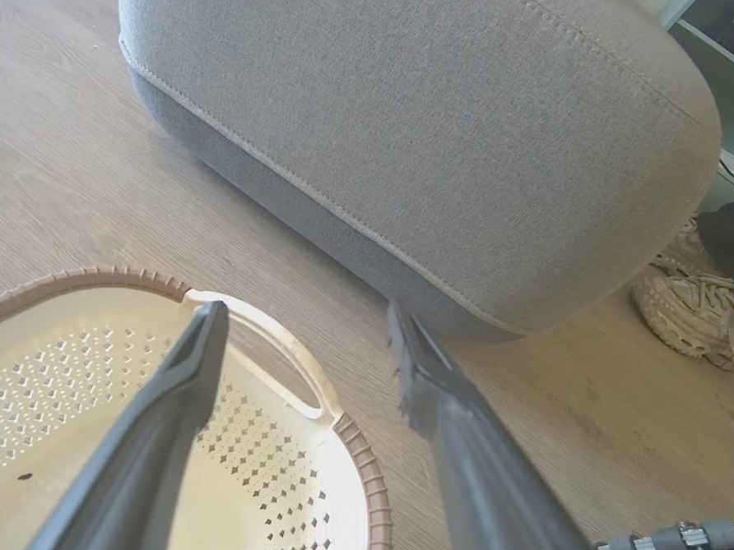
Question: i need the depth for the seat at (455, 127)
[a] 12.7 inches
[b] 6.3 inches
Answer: [a] 12.7 inches

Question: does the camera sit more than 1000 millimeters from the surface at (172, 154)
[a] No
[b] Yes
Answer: [a] No

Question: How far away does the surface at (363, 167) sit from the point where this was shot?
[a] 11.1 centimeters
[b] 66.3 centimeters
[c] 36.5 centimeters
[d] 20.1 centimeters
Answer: [c] 36.5 centimeters

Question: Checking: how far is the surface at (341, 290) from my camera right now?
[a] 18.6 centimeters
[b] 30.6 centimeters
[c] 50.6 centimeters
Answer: [c] 50.6 centimeters

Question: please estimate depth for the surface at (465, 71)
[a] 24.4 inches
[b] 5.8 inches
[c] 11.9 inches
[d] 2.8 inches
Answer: [c] 11.9 inches

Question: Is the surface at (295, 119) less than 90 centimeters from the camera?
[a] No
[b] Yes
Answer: [b] Yes

